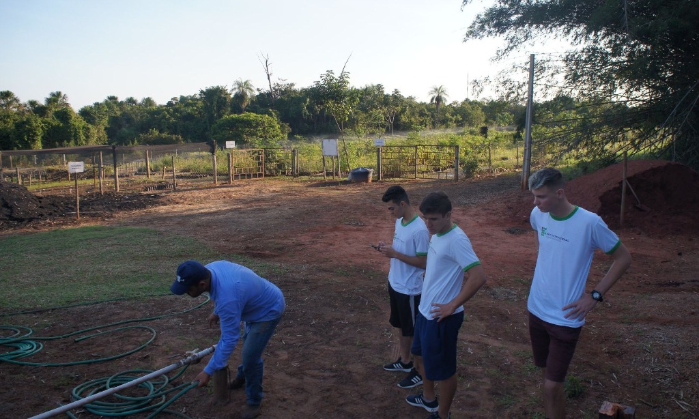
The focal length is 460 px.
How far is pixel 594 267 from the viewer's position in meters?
8.27

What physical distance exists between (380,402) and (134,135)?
1953 inches

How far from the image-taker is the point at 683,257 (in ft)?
29.2

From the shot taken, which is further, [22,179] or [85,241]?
[22,179]

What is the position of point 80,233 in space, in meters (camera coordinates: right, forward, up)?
(-7.00, 12.04, -0.61)

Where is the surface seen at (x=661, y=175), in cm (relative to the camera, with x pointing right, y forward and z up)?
(784, 1161, 87)

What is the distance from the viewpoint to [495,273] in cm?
793

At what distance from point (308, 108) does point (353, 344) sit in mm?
46043

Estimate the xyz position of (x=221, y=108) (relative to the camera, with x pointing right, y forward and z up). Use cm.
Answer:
(-1409, 5091, 1109)

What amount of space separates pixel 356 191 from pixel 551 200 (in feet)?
55.5

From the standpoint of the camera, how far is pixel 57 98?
163 ft

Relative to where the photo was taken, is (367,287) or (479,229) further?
(479,229)

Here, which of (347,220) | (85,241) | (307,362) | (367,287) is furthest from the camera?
(347,220)

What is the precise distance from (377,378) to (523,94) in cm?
1506

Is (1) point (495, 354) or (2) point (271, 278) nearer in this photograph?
(1) point (495, 354)

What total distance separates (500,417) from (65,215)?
15.2 m

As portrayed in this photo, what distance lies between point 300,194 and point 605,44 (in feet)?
39.3

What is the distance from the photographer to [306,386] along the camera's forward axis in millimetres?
4270

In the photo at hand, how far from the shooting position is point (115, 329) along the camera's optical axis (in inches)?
219

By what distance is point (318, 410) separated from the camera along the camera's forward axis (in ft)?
12.7

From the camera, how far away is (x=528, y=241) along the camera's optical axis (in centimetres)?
1054

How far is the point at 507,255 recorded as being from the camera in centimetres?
927

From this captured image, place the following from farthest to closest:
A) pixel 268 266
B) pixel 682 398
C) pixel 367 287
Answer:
1. pixel 268 266
2. pixel 367 287
3. pixel 682 398
